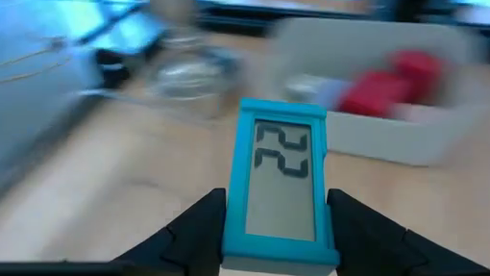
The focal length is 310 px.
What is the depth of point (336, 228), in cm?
9.2
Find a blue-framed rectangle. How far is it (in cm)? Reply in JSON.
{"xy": [281, 188], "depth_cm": 10.1}
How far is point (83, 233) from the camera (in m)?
0.29
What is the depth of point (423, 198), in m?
0.28
